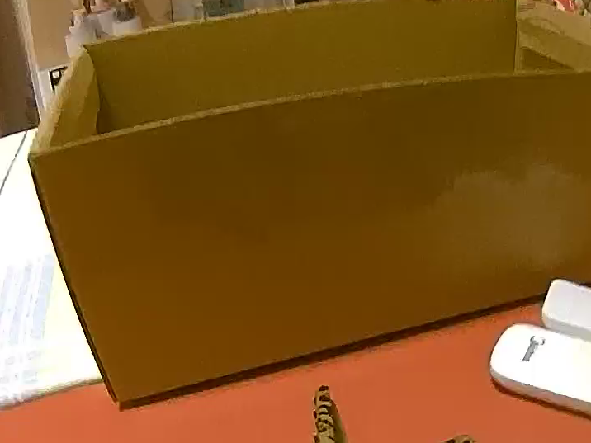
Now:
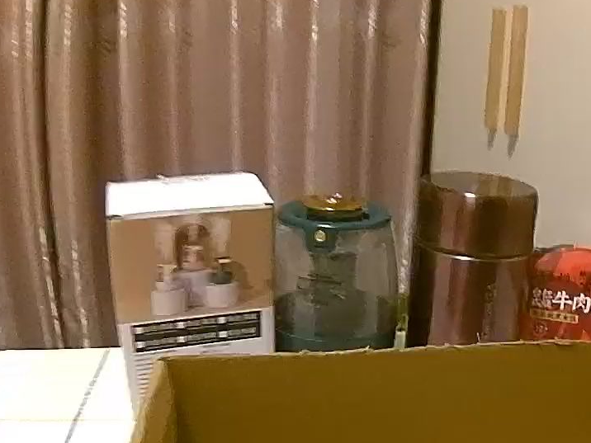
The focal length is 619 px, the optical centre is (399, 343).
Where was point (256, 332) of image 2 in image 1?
hidden
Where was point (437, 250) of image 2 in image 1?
out of view
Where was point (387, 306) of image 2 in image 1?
hidden
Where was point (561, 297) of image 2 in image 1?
hidden
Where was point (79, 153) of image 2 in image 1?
out of view
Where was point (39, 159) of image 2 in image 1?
out of view
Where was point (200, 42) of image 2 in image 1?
out of view
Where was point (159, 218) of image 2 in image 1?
out of view
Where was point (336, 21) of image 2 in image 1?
out of view
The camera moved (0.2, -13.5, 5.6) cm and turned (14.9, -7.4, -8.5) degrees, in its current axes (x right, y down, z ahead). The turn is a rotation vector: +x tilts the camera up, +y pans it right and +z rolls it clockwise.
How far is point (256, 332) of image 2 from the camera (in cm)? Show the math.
In image 1: hidden, so can't triangulate
Estimated depth ≈ 50.9 cm
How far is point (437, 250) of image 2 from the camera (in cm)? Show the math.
In image 1: out of view, so can't triangulate
Estimated depth ≈ 53.2 cm
